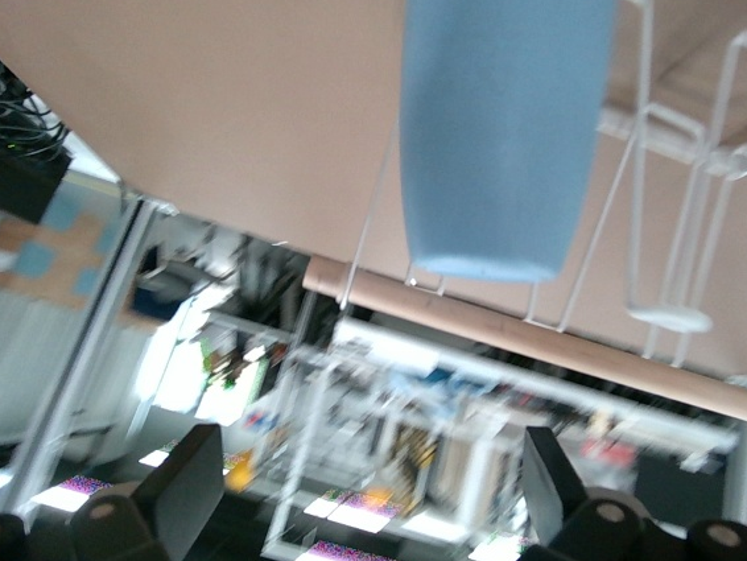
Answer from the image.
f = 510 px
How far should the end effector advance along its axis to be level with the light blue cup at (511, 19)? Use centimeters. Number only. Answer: 0.8
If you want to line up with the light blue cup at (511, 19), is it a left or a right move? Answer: right
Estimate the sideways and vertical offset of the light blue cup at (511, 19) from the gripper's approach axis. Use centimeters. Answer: right 4.4 / up 13.9
